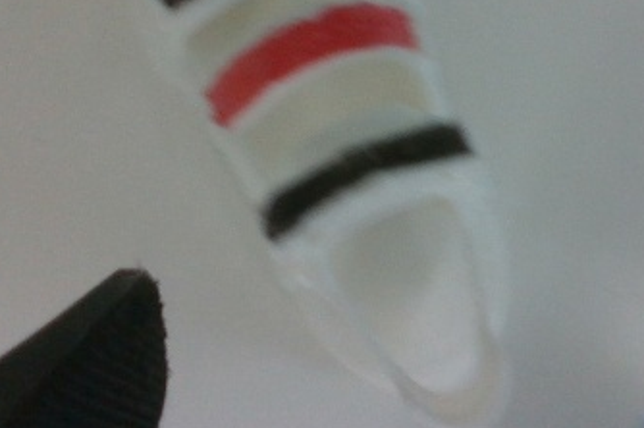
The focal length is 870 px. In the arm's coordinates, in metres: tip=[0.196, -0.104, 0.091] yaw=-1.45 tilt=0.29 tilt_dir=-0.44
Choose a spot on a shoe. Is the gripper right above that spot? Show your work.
Shoe: at (319, 124)
Where the gripper would land: (366, 243)
Error right in the image ≈ -0.008 m
Error up in the image ≈ 0.023 m
Image right, in the arm's axes = (cos(yaw), sin(yaw)) = (cos(-1.45), sin(-1.45)) = (0.121, -0.993)
Image up, in the arm's axes = (-sin(yaw), cos(yaw)) = (0.993, 0.121)
Move = error right × image right + error up × image up = -0.008 × (0.121, -0.993) + 0.023 × (0.993, 0.121) = (0.022, 0.011) m
Goal = tip + move = (0.196, -0.104) + (0.022, 0.011) = (0.218, -0.093) m
Length of the move = √(0.022² + 0.011²) = 0.025 m
Lined up (within 0.02 m)? 0.025 ≥ 0.02, so no
